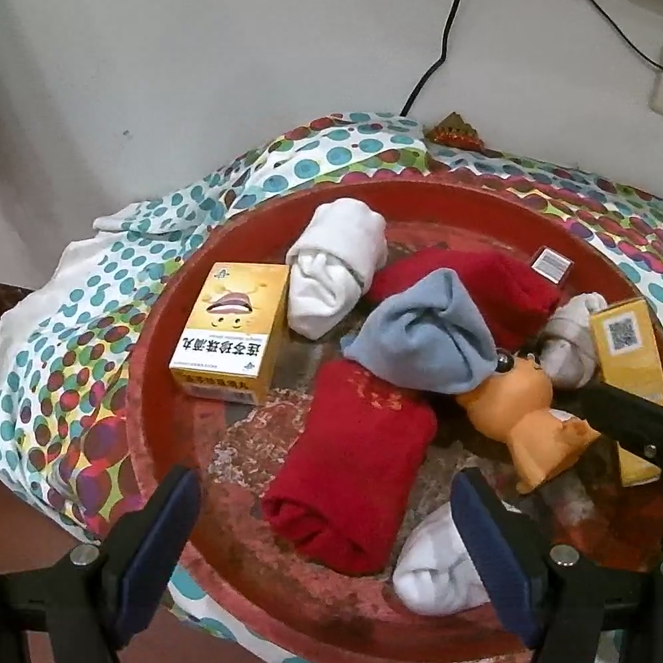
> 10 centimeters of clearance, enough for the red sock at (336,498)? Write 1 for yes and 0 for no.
1
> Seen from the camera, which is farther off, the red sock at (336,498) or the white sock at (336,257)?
white sock
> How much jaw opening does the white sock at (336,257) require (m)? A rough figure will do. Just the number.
0.05
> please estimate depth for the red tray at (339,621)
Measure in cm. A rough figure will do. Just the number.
15
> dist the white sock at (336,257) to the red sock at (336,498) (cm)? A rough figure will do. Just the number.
14
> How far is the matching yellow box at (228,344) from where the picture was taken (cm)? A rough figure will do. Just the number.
21
